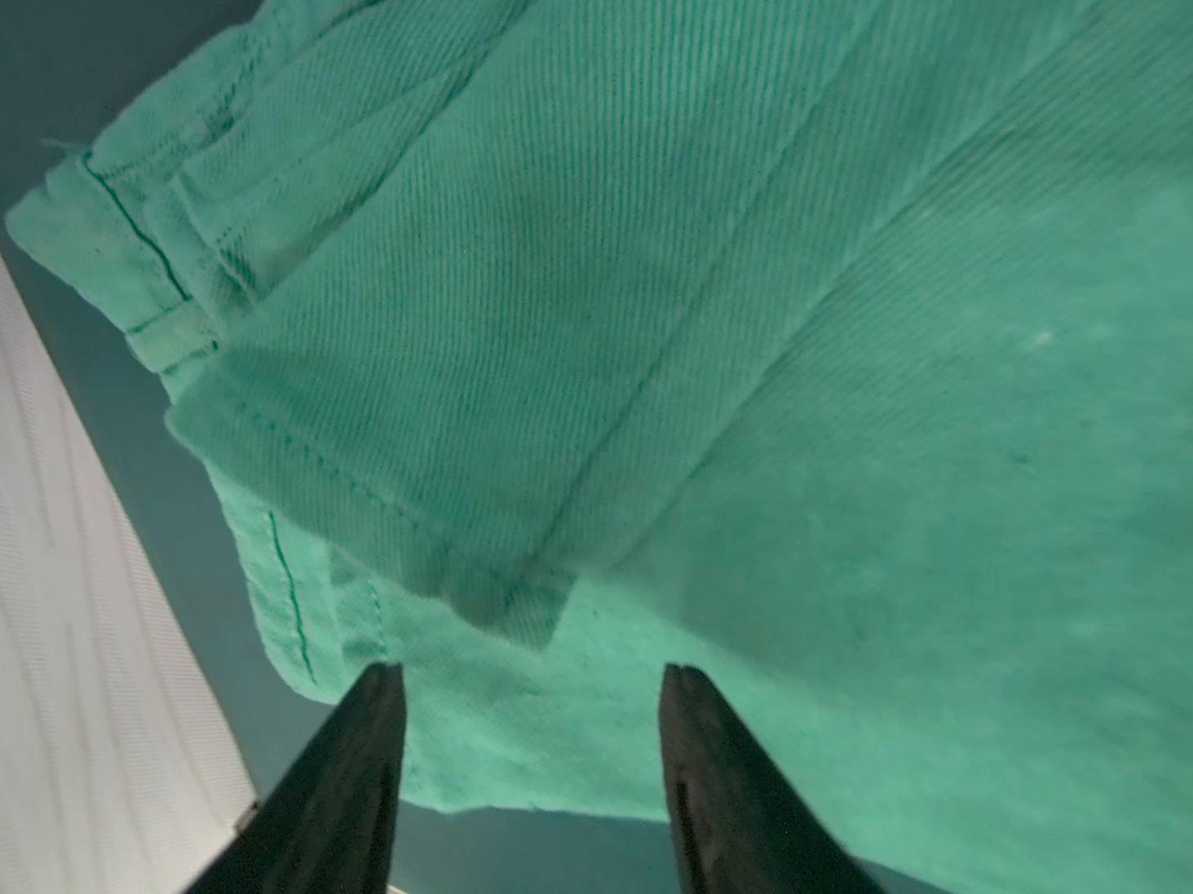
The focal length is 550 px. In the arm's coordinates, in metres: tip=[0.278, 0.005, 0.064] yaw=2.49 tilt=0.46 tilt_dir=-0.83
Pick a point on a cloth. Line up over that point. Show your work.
Cloth: pixel (724, 294)
Going straight down, the gripper lands at: (602, 582)
Error right in the image ~ 0.019 m
Error up in the image ~ 0.062 m
Image right, in the arm's axes = (cos(yaw), sin(yaw)) = (cos(2.49), sin(2.49)) = (-0.795, 0.606)
Image up, in the arm's axes = (-sin(yaw), cos(yaw)) = (-0.606, -0.795)
Move = error right * image right + error up * image up = 0.019 * (-0.795, 0.606) + 0.062 * (-0.606, -0.795) = (-0.053, -0.038) m
Goal = tip + move = (0.278, 0.005) + (-0.053, -0.038) = (0.225, -0.033) m
Distance to move = sqrt((-0.053)**2 + (-0.038)**2) = 0.065 m
Lined up before the move (within 0.02 m)? 0.065 >= 0.02, so no
